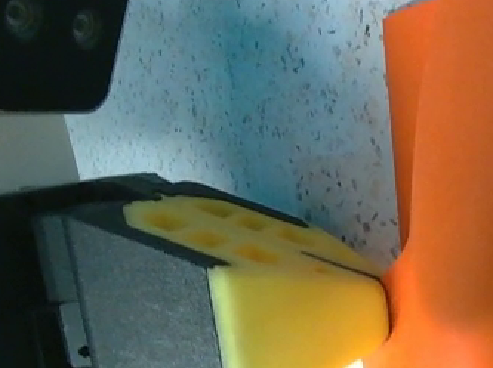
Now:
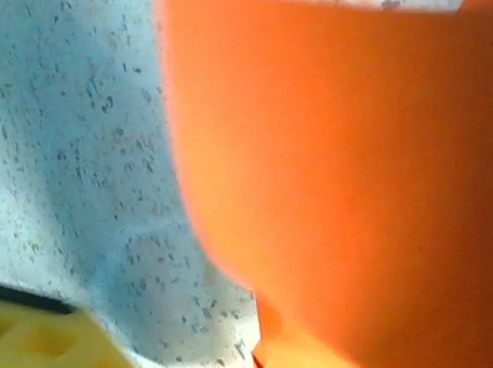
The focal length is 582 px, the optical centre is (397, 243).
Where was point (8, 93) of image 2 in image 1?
[204, 76]
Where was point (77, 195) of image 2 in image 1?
[256, 150]
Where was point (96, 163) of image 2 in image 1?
[280, 117]
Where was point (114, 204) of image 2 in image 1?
[291, 150]
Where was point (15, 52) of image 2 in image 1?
[219, 40]
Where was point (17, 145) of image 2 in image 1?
[204, 119]
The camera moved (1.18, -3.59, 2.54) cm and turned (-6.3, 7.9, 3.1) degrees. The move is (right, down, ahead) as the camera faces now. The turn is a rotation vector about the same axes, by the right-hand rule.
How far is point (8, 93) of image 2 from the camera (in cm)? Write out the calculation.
Match in image 1: (204, 76)
Lens distortion: too large to triangulate
Depth by eye ~ 17.2 cm
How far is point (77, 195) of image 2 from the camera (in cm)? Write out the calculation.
Match in image 1: (256, 150)
Lens distortion: small
With the camera's turn undone = (256, 150) rotated by (6.3, -7.9, -3.1) degrees = (156, 88)
Disparity in y = 88 - 195 = -107 px
Pixels from centre = 88 - 243 = -155 px
Depth = (focal length * move down - pixels from centre * move ahead) / disparity = (582 * (-3.59) - (-155) * 2.54) / (-107) = (-2089.38 - (-393.7)) / (-107) = -1695.68 / (-107) = 15.8 cm
